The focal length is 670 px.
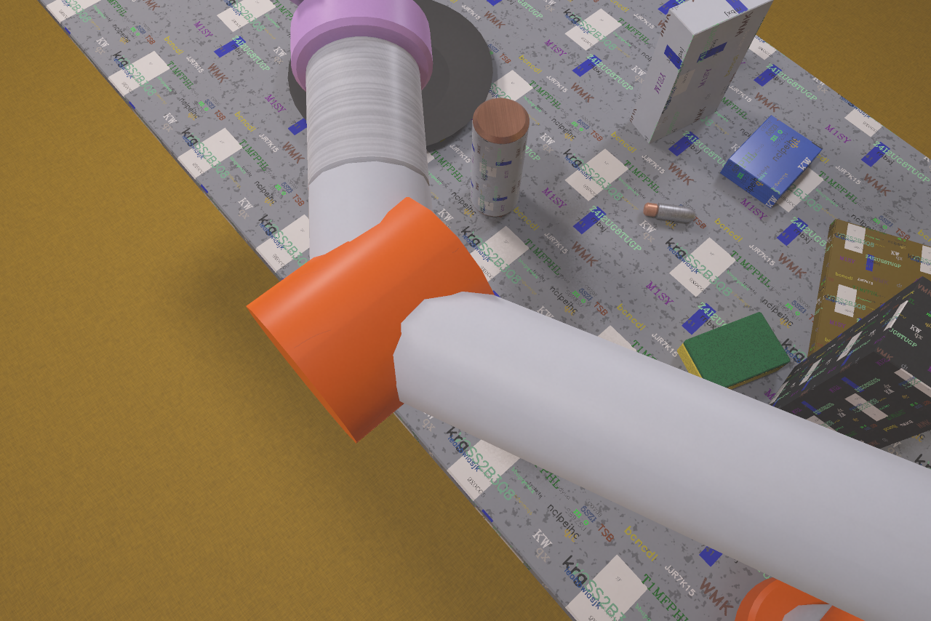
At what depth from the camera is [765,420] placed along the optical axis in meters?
0.264

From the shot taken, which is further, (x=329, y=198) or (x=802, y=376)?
(x=802, y=376)

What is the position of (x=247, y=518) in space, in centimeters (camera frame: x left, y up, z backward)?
(39.6, -37.9, -121.8)

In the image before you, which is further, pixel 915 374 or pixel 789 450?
pixel 915 374

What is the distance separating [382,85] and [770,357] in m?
0.475

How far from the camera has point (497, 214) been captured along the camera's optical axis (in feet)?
2.373

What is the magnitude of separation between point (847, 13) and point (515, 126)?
1.585 metres

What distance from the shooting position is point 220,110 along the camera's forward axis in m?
0.788

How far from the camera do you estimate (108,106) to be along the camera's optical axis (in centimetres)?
159.3

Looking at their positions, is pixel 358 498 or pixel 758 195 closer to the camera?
pixel 758 195

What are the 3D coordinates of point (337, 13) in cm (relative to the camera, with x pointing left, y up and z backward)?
(6.6, 15.4, -34.7)

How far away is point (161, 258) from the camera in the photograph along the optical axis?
4.693 feet

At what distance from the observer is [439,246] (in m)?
0.304

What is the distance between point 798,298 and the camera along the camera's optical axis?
0.696 metres

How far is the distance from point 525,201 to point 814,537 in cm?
54.0

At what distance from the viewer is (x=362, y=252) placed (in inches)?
12.00

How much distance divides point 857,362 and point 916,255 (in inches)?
12.25

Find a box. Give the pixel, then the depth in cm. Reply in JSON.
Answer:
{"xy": [870, 374], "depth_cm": 47.7}
